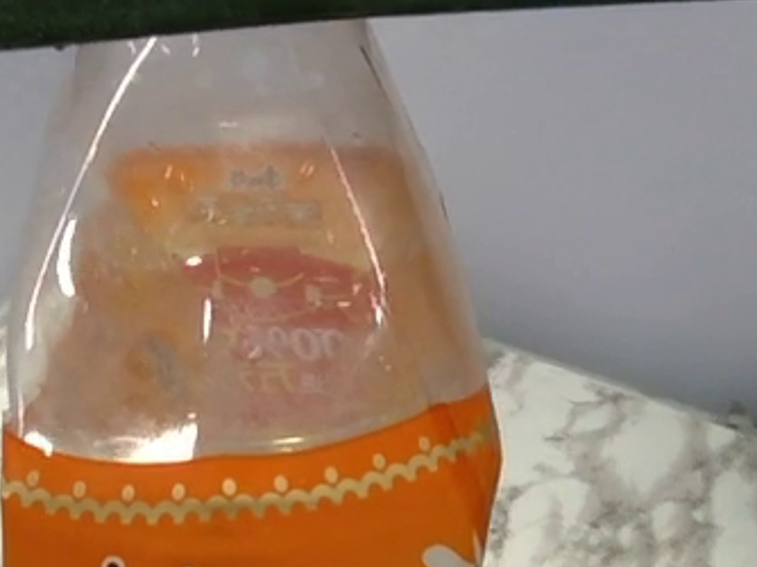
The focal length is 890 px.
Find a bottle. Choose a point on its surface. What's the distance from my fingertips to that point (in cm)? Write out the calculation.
Where the fingertips would meet: pixel (259, 525), depth ≈ 14.9 cm
Bottle: pixel (250, 479), depth ≈ 7.0 cm
Forward = object depth - fingertip depth = 7.0 - 14.9 = -7.9 cm
Right of the fingertips ≈ 0.3 cm
Down from the fingertips ≈ -1.4 cm
Distance = √(forward² + right² + down²) = √((-7.9)² + 0.3² + (-1.4)²) = 8.0 cm
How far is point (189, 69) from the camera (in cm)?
7.8
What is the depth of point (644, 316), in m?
0.79
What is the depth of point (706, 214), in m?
0.71
